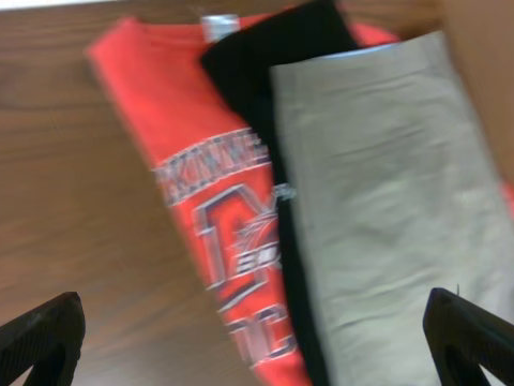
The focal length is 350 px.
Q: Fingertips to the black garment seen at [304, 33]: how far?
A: The separation between the fingertips and the black garment seen at [304, 33] measures 35.3cm.
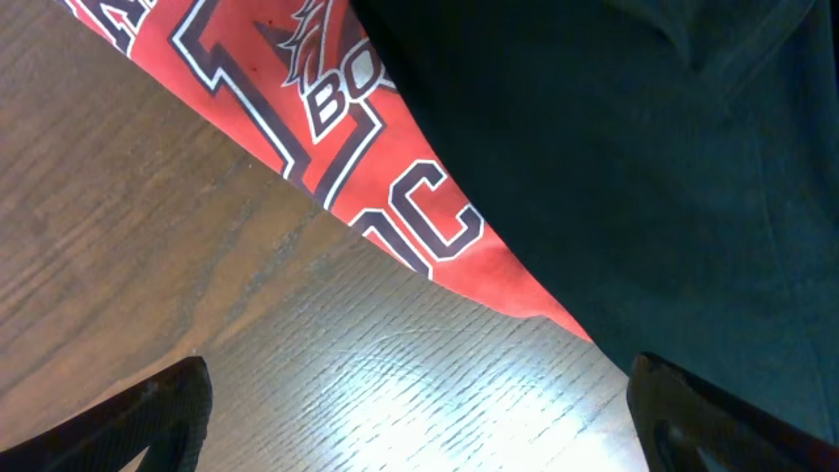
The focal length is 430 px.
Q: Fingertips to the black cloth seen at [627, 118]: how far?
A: The separation between the fingertips and the black cloth seen at [627, 118] measures 17.0cm.
